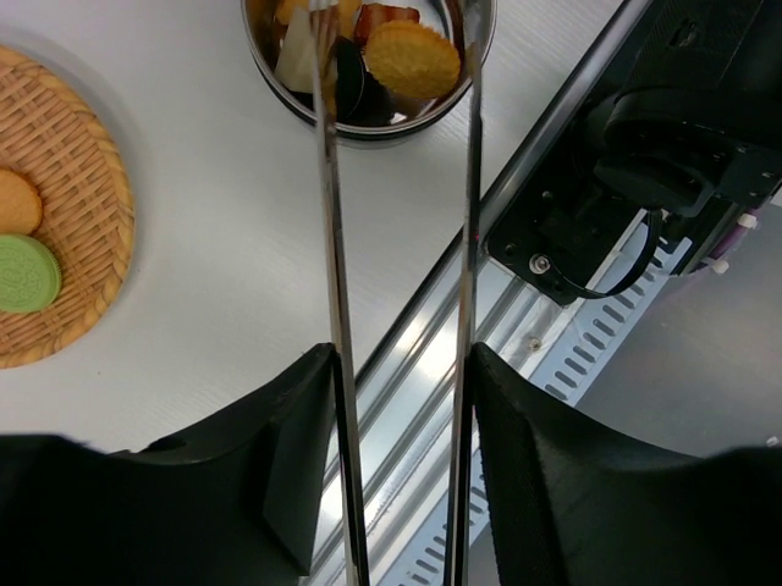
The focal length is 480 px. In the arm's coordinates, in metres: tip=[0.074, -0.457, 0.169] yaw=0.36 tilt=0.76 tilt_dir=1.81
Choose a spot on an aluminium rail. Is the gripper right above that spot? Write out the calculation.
Aluminium rail: pixel (489, 331)
Spot straight below the gripper: (376, 296)
Error right in the image ≈ 0.072 m
Error up in the image ≈ -0.024 m
Image right, in the arm's axes = (cos(yaw), sin(yaw)) = (cos(0.36), sin(0.36)) = (0.936, 0.352)
Image up, in the arm's axes = (-sin(yaw), cos(yaw)) = (-0.352, 0.936)
Move = error right * image right + error up * image up = 0.072 * (0.936, 0.352) + (-0.024) * (-0.352, 0.936) = (0.076, 0.003) m
Target = tip + move = (0.074, -0.457) + (0.076, 0.003) = (0.150, -0.454) m
Distance to move = sqrt(0.076^2 + 0.003^2) = 0.076 m
Lined up (within 0.02 m)? 0.076 >= 0.02, so no
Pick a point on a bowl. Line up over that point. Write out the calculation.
Bowl: pixel (295, 109)
Spot straight below the gripper: (376, 296)
Error right in the image ≈ -0.041 m
Error up in the image ≈ 0.100 m
Image right, in the arm's axes = (cos(yaw), sin(yaw)) = (cos(0.36), sin(0.36)) = (0.936, 0.352)
Image up, in the arm's axes = (-sin(yaw), cos(yaw)) = (-0.352, 0.936)
Move = error right * image right + error up * image up = -0.041 * (0.936, 0.352) + 0.100 * (-0.352, 0.936) = (-0.074, 0.079) m
Target = tip + move = (0.074, -0.457) + (-0.074, 0.079) = (0.000, -0.378) m
Distance to move = sqrt((-0.074)^2 + 0.079^2) = 0.108 m
Lined up to begin with (within 0.02 m)? 0.108 >= 0.02, so no
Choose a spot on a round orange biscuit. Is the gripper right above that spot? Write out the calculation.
Round orange biscuit: pixel (414, 57)
Spot straight below the gripper: (376, 296)
Error right in the image ≈ 0.017 m
Error up in the image ≈ 0.123 m
Image right, in the arm's axes = (cos(yaw), sin(yaw)) = (cos(0.36), sin(0.36)) = (0.936, 0.352)
Image up, in the arm's axes = (-sin(yaw), cos(yaw)) = (-0.352, 0.936)
Move = error right * image right + error up * image up = 0.017 * (0.936, 0.352) + 0.123 * (-0.352, 0.936) = (-0.027, 0.121) m
Target = tip + move = (0.074, -0.457) + (-0.027, 0.121) = (0.047, -0.336) m
Distance to move = sqrt((-0.027)^2 + 0.121^2) = 0.124 m
Lined up (within 0.02 m)? 0.124 >= 0.02, so no
